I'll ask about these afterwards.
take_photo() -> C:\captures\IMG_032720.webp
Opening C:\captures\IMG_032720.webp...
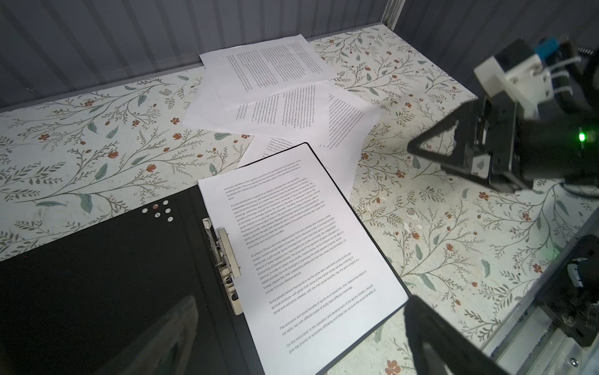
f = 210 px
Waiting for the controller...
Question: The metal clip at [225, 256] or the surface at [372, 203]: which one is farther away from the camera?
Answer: the surface at [372, 203]

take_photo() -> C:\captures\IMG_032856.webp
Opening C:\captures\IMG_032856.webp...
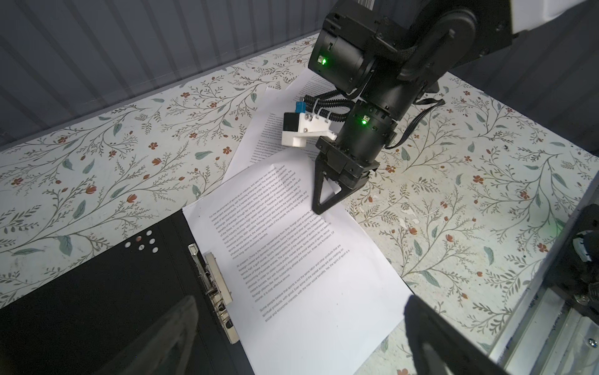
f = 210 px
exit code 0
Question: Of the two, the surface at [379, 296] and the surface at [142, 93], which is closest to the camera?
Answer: the surface at [379, 296]

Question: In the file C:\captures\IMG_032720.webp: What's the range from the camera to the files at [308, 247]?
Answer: about 12.7in

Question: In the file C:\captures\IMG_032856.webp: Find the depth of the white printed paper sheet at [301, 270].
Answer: about 11.8in

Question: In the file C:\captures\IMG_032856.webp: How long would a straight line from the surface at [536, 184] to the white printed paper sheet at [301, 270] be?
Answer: about 18.3in

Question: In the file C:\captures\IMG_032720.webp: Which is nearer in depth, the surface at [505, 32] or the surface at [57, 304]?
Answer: the surface at [57, 304]

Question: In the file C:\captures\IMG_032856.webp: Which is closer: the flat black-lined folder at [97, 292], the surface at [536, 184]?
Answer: the flat black-lined folder at [97, 292]

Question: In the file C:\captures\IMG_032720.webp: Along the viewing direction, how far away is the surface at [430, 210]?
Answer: about 14.9in

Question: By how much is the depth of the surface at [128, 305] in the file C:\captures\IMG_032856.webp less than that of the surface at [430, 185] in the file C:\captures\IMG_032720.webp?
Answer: 5.2in

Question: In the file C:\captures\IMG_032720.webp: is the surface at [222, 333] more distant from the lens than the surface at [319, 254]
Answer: no

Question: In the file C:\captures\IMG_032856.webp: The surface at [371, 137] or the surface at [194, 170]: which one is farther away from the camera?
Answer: the surface at [194, 170]

